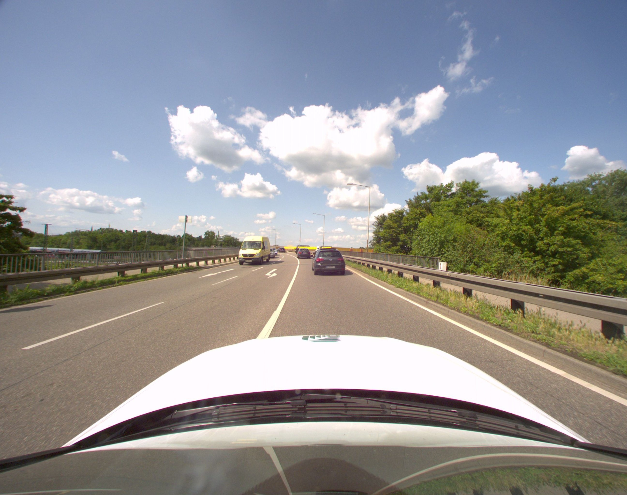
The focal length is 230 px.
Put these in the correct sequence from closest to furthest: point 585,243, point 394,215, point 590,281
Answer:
point 590,281, point 585,243, point 394,215

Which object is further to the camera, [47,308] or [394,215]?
[394,215]

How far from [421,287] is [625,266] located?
10.3 meters

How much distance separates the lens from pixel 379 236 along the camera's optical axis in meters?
26.7

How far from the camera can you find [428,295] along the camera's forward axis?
6.34 meters

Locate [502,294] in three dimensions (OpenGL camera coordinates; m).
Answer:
(3.51, -0.91, -4.45)

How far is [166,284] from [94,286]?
2.26 metres

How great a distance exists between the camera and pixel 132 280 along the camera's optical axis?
1043cm

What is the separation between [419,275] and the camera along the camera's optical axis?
24.8 ft

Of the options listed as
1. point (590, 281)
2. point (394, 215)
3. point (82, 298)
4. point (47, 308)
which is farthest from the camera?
point (394, 215)

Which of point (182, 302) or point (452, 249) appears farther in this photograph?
point (452, 249)

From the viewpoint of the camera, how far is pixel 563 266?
35.8ft

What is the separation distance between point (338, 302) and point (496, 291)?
3569mm

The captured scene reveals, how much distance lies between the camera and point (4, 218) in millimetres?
10452

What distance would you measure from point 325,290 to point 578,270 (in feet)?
35.8

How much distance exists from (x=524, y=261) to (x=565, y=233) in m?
2.81

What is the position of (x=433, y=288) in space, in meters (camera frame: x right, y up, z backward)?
(3.21, -1.16, -6.51)

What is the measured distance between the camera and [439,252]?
12.3 metres

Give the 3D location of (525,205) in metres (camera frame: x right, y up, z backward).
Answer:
(10.80, 2.07, -12.18)

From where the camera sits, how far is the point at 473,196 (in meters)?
24.0

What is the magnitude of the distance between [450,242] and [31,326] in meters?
15.1

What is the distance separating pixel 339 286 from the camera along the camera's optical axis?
9073 millimetres
